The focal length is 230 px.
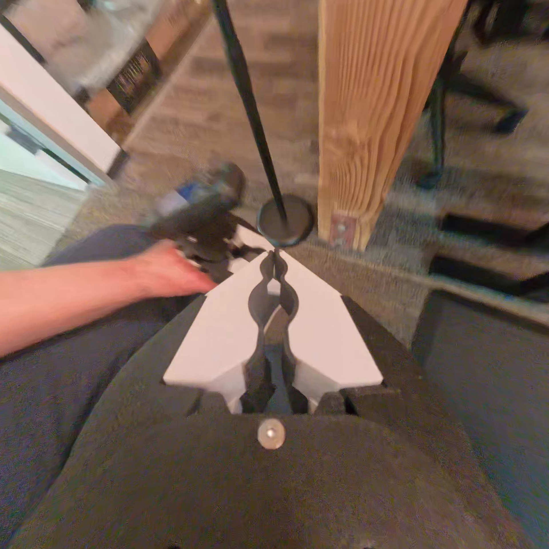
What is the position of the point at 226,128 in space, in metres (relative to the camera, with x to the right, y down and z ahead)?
(-0.251, -0.760, 1.202)

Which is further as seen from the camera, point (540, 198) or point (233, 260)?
point (540, 198)

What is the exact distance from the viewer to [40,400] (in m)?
0.215

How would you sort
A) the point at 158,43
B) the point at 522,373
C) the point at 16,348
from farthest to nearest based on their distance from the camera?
the point at 158,43
the point at 522,373
the point at 16,348

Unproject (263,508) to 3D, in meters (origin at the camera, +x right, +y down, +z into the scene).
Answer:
(-0.002, 0.040, 0.040)

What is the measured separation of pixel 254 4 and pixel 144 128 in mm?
1136

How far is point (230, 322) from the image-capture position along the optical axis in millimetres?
82

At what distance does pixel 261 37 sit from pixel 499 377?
2.009m

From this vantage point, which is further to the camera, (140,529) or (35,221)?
(35,221)

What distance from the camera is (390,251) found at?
0.847 meters

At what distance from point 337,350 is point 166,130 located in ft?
5.193

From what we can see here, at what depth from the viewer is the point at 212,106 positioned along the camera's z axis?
1275 mm

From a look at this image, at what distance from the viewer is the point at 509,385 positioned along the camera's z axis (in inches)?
25.55

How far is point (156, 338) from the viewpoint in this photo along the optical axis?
7.6 cm

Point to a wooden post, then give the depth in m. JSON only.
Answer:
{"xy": [371, 119], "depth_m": 0.417}

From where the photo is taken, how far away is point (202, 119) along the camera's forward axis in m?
1.254

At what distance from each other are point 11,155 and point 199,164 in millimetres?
912

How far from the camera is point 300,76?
1.225 m
